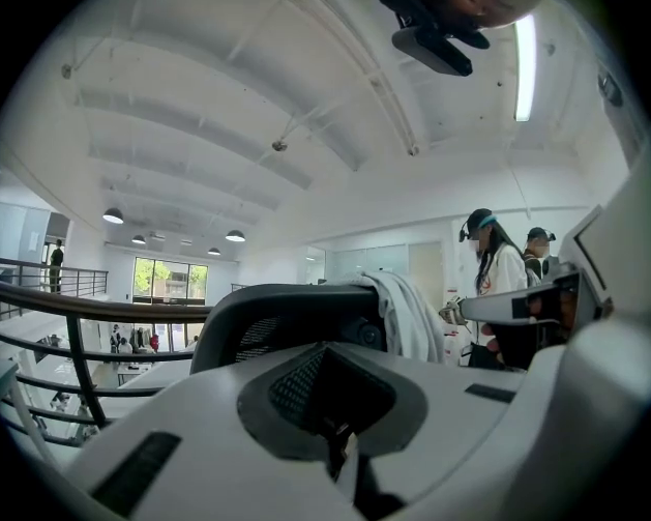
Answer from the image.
- Between point column 272, row 262 and point column 202, row 160, what's closest to the camera?
- point column 202, row 160
- What's the camera's distance to point column 378, row 140 in metres?
- 2.48 m
- Tell me the distance from the viewpoint to point column 427, row 143. Report lengths in metres.
- 2.03 m
- ok so point column 292, row 145 and point column 419, row 171, which one is further away from the camera in this shot
- point column 292, row 145
- i need the depth for point column 187, row 224
Report lengths in metres.
- 5.10 m
- Point column 427, row 143 and point column 419, row 171: distance in metres?
- 0.52 m
- Could you tell me how far apart point column 272, row 262 and point column 187, row 224 really are in metres?
- 4.01 m
- distance from point column 378, row 140 to point column 202, row 160 in metres?
- 3.88 m
